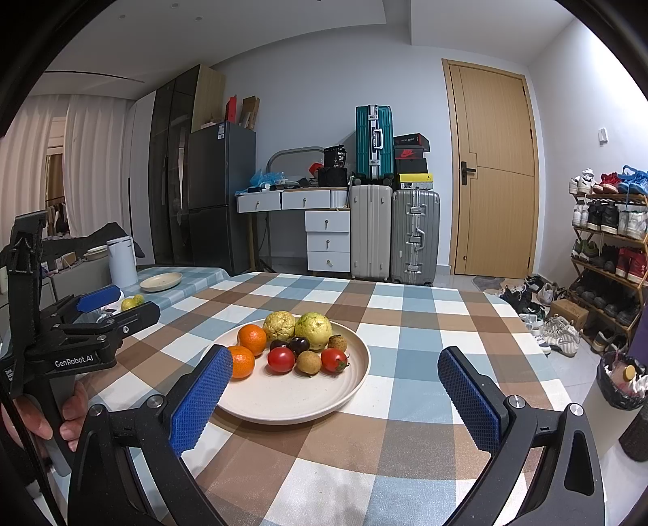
Q1. Would you say the spot at pixel (308, 196) is behind the spot at pixel (148, 244), depth-wise, from the camera's view? True or false?
A1. False.

Q2. Please give distance of the spot at pixel (360, 440) from the spot at pixel (308, 196). Reply in plain English.
A2. I get 208 cm.

Q3. Find the depth of the spot at pixel (360, 440). Reply in plain English.
A3. The spot at pixel (360, 440) sits about 19 cm away.

Q4. please estimate depth for the spot at pixel (382, 261)
Reply in plain English.
A4. Looks like 201 cm.

Q5. From where this photo was taken, how far away is the spot at pixel (214, 197)? Reply in plain English.
A5. That's 221 cm.

Q6. What's the depth of the spot at pixel (341, 440) in this frame? Reply in plain English.
A6. Depth: 19 cm.

Q7. From where this photo was taken, how far away is the spot at pixel (290, 410)? Reply in plain English.
A7. 22 cm, roughly.

